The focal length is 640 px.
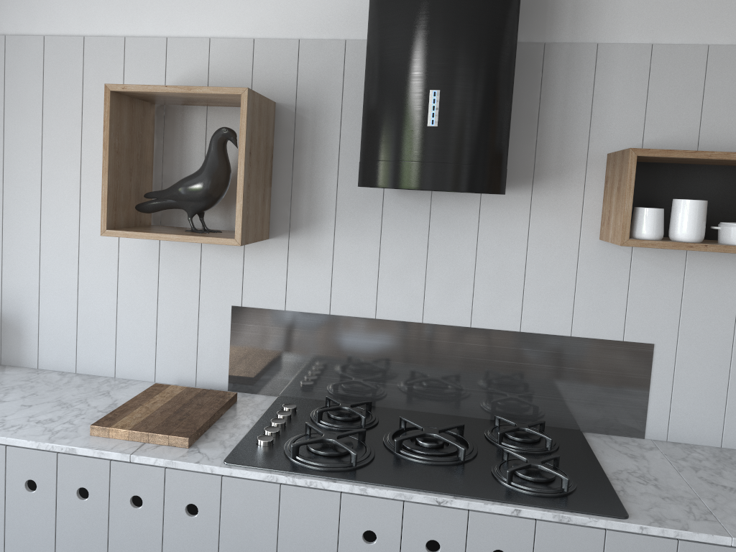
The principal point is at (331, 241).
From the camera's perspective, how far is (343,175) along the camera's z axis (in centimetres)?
207

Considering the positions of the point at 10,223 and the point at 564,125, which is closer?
the point at 564,125

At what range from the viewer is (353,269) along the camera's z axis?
82.0 inches

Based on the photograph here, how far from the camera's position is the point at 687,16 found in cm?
186

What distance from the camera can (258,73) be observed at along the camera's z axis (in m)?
2.09

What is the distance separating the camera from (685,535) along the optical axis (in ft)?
4.63

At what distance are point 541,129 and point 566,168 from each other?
14cm

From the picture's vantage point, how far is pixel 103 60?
2.19 metres

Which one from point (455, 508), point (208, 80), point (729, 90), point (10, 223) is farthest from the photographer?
point (10, 223)

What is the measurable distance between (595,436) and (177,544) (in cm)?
126

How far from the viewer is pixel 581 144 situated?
193cm

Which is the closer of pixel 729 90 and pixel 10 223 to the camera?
pixel 729 90

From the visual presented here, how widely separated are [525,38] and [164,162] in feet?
4.06

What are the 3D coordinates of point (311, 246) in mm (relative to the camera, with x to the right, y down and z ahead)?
(-65, 16, 2103)

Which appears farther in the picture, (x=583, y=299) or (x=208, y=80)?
(x=208, y=80)

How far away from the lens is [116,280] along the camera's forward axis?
224 centimetres

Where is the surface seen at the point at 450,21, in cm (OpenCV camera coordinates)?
(29, -55, 157)

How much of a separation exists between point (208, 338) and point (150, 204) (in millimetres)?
509

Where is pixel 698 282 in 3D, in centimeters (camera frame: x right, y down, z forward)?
(110, 12, 190)

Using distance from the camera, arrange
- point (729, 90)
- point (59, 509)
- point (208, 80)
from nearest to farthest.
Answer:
1. point (59, 509)
2. point (729, 90)
3. point (208, 80)

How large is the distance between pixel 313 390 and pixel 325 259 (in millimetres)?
444

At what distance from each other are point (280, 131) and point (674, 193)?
1.23 meters

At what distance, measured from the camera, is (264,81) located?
2.09m
